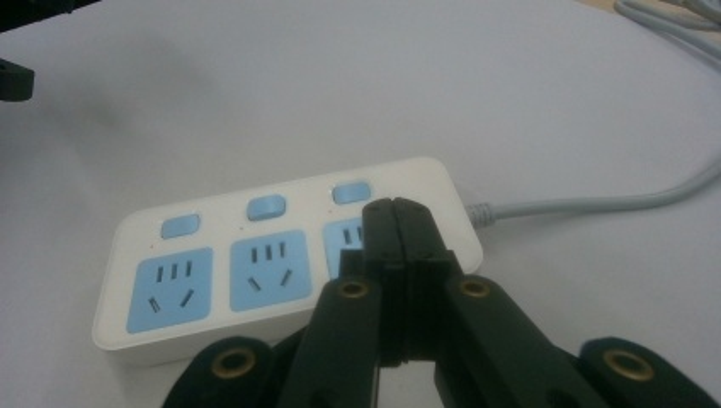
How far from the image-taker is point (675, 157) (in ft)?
0.726

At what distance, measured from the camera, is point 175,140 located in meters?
0.257

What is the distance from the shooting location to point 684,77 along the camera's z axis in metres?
0.264

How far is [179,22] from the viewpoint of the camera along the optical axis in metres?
0.355

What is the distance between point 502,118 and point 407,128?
0.214 feet

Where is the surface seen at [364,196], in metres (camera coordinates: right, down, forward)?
(0.002, -0.004, 0.180)

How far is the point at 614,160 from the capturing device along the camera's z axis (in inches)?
8.75

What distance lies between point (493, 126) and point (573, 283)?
0.372 ft

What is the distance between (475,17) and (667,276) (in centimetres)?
25.6

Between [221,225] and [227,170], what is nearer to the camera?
[221,225]

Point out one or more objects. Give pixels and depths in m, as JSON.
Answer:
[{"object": "strip", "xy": [220, 255], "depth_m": 0.165}]

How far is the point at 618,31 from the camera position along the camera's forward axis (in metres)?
0.304

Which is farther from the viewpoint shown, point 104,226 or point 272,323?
point 104,226

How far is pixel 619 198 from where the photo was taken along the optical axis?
0.199 m

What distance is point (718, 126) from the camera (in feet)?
0.766

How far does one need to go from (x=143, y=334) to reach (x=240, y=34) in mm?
281

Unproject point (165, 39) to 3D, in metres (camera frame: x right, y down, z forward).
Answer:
(-0.179, -0.151, 0.338)

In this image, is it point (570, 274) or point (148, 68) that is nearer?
point (570, 274)
